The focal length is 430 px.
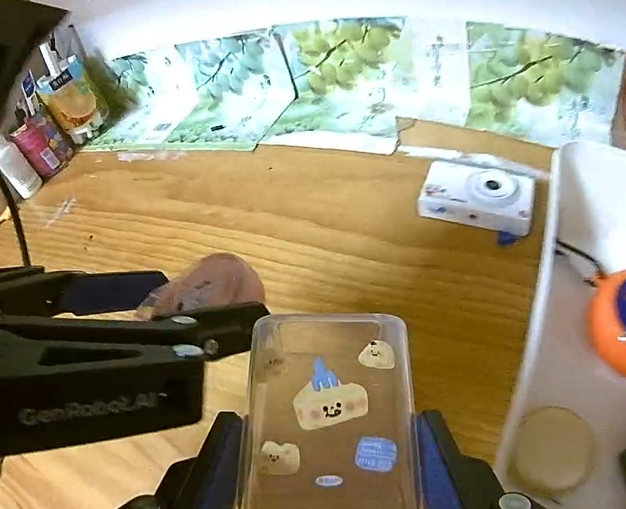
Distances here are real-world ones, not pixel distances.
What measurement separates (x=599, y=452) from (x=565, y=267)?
13.5 cm

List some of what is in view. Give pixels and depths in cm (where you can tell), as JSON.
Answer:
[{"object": "pale round disc", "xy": [553, 450], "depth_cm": 19.3}, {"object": "clear phone case", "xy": [330, 418]}]

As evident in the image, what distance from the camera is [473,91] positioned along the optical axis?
1.353 ft

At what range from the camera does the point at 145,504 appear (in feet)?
0.230

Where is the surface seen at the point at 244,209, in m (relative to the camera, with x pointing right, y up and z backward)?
(-0.064, 0.043, -0.402)

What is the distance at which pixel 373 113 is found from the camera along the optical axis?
45.4 centimetres

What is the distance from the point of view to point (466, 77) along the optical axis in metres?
0.403

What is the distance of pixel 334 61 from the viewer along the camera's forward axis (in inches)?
17.95

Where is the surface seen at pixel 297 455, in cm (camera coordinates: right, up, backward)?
(-0.4, -4.8, -9.7)

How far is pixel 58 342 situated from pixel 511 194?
313 millimetres

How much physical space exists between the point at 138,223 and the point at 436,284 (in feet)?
1.009

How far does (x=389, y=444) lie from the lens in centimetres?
9.8

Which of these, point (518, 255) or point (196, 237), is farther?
point (196, 237)

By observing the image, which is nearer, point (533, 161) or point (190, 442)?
point (190, 442)

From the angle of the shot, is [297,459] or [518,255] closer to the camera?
[297,459]

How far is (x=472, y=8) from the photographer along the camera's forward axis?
340mm

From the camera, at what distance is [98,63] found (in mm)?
585

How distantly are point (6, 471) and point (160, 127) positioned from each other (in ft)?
1.518
